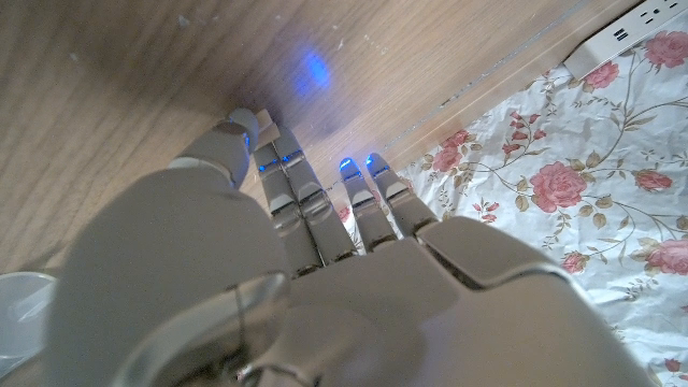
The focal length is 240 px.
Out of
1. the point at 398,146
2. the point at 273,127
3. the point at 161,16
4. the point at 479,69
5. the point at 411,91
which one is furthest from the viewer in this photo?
the point at 398,146

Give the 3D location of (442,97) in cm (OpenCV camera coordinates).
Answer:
(12.4, -11.2, 28.8)

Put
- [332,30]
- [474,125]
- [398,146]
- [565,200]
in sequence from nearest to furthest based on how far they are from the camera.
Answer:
[332,30]
[398,146]
[565,200]
[474,125]

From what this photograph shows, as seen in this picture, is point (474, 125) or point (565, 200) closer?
point (565, 200)

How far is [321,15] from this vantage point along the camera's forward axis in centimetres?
10.8

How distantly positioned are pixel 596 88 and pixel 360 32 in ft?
1.944

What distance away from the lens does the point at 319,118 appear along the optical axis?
185 millimetres

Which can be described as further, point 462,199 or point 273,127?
point 462,199

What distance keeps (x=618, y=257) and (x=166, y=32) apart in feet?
2.188

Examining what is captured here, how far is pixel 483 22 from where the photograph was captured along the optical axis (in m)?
0.186

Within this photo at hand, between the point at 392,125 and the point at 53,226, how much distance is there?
0.283 m

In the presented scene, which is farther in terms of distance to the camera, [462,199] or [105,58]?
[462,199]

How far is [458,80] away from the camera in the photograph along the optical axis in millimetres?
265

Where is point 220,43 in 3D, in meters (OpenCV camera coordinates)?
(-0.047, -0.057, 0.096)

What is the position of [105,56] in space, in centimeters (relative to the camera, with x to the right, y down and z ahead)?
(-7.8, -4.4, 8.1)

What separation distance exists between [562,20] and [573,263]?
15.38 inches

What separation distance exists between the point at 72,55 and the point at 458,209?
0.584m

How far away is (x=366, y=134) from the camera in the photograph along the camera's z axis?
264 millimetres

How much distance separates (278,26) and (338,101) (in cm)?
7.8

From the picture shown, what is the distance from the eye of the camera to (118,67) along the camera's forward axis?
8.5 cm

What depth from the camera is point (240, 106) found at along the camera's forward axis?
0.130 metres

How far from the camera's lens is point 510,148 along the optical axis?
500 mm

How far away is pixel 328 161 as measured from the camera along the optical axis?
0.275 m
